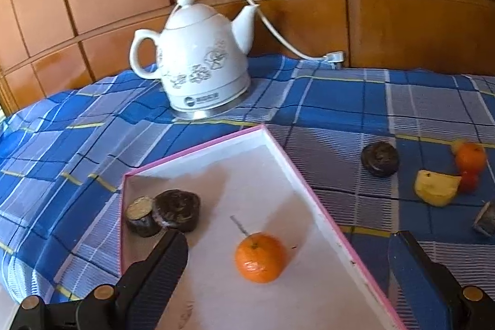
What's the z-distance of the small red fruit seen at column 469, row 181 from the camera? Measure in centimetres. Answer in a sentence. From where the picture was taken, the small red fruit seen at column 469, row 181 is about 26.6 centimetres away.
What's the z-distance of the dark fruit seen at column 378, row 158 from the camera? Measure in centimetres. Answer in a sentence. From where the picture was taken, the dark fruit seen at column 378, row 158 is about 30.1 centimetres away.
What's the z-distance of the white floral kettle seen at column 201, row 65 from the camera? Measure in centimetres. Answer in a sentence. From where the picture was taken, the white floral kettle seen at column 201, row 65 is about 39.8 centimetres away.
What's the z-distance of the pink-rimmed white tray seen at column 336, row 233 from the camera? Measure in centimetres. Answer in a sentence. From where the picture was taken, the pink-rimmed white tray seen at column 336, row 233 is about 22.3 centimetres away.
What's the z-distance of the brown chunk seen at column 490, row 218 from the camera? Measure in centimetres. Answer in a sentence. From where the picture was taken, the brown chunk seen at column 490, row 218 is about 21.3 centimetres away.
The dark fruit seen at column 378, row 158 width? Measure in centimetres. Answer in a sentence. The breadth of the dark fruit seen at column 378, row 158 is about 4.4 centimetres.
